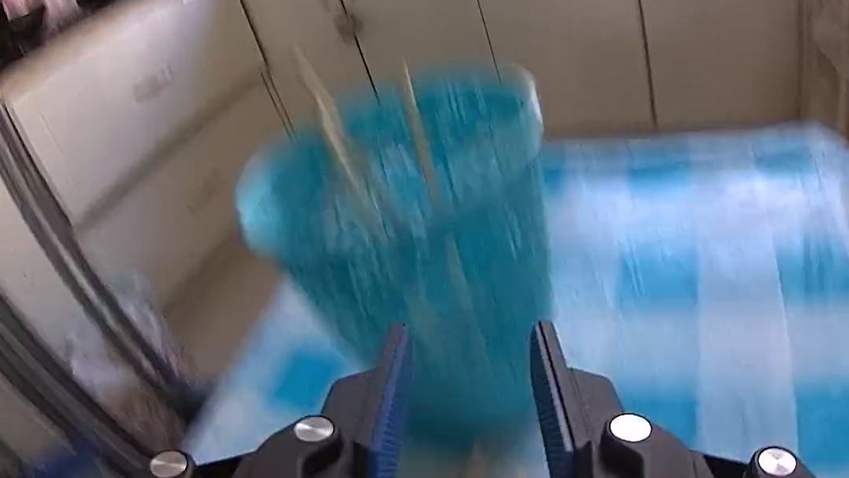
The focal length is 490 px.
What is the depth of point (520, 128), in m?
0.18
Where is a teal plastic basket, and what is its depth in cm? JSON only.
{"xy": [453, 261], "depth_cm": 17.0}
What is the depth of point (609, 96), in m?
1.11
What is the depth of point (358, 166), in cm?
24.6
